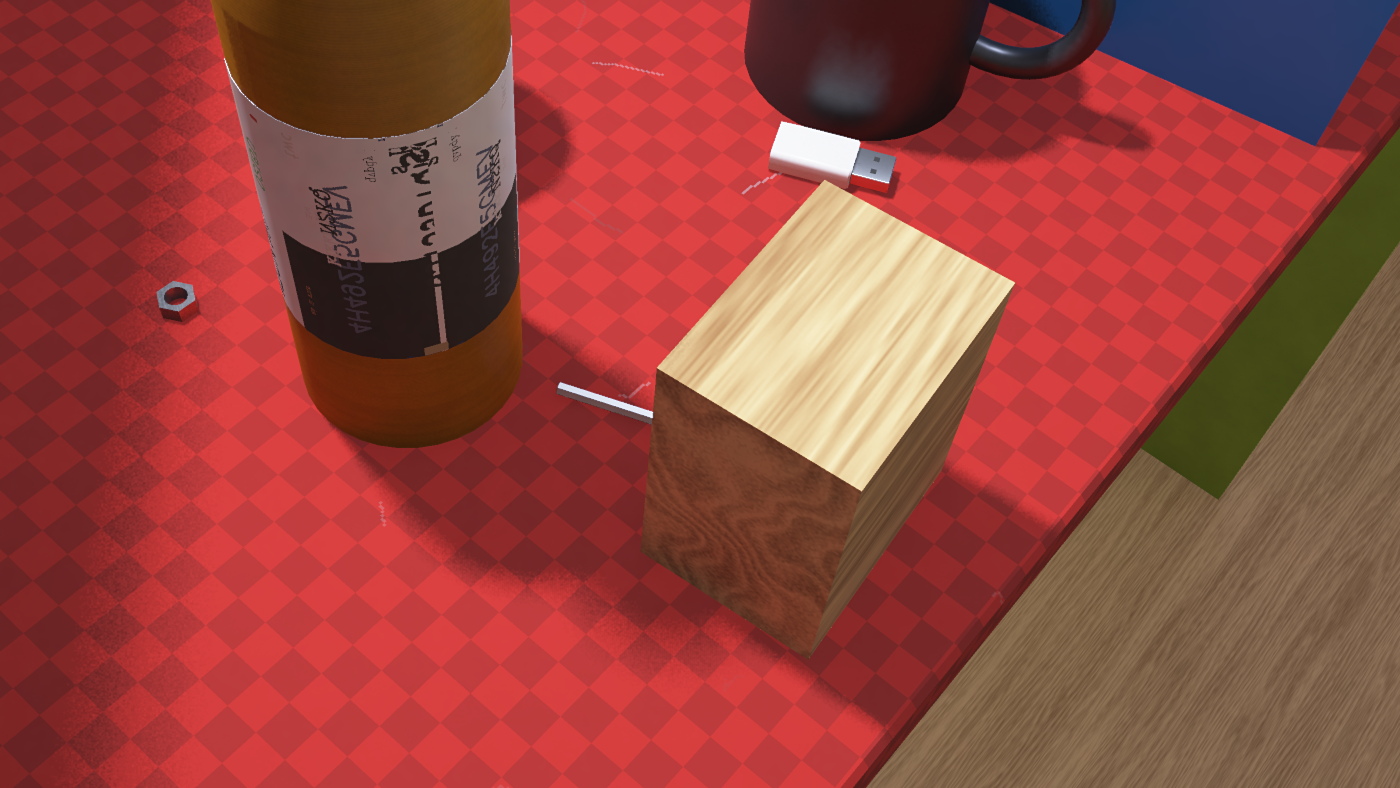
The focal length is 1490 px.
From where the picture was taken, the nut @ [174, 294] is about 414 millimeters away.
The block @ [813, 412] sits 312 millimeters from the camera.
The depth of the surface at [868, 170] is 456 millimeters.
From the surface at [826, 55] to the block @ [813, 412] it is 172 millimeters.
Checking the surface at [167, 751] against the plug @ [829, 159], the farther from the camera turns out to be the plug @ [829, 159].
